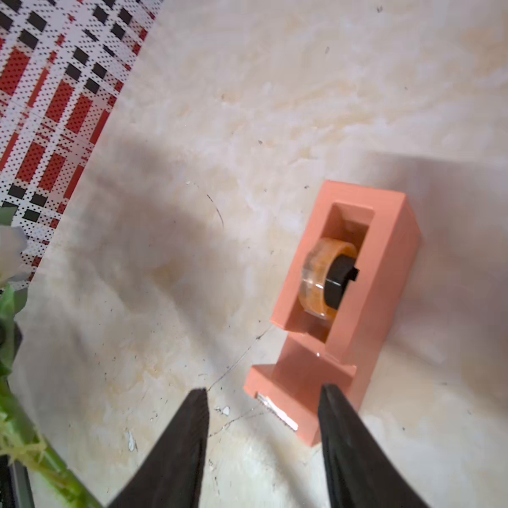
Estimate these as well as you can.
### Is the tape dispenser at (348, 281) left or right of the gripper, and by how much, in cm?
My estimate is 4.1 cm right.

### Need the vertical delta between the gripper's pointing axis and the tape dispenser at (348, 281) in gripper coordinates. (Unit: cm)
Around 1.5 cm up, I think.

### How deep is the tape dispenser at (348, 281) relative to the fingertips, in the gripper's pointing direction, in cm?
About 5.3 cm, forward only.

